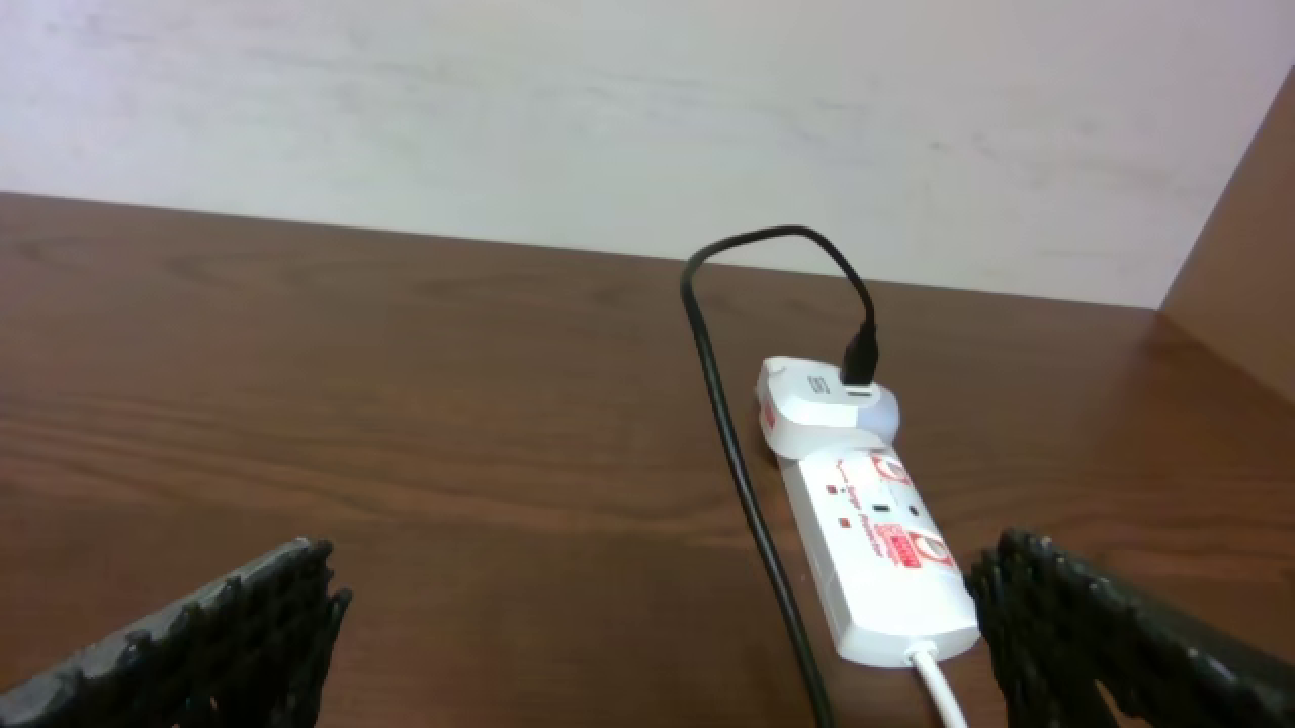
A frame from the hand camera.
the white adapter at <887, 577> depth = 28cm
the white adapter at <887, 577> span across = 6cm
